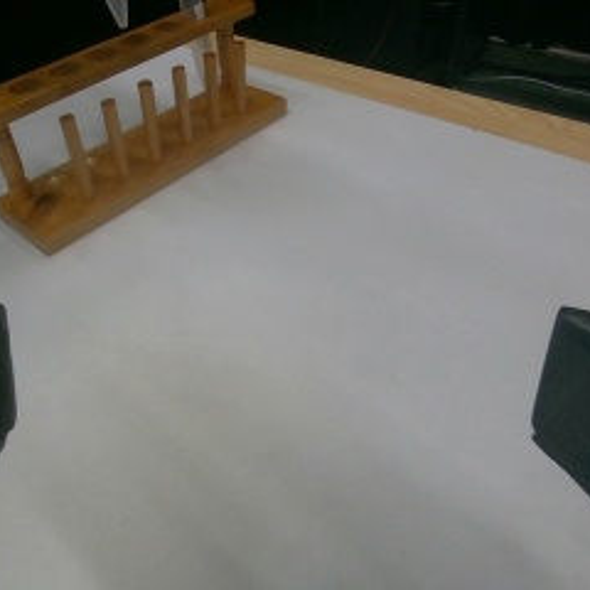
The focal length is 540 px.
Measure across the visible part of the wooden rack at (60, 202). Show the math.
Actual size ≈ 19.6 cm
Opposite edges: (5, 177), (245, 77)
Size in the image = √((245 − 5)² + (177 − 77)²) = 260 px
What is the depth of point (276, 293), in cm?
30.6
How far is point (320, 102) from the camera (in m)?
0.464
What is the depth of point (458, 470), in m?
0.223
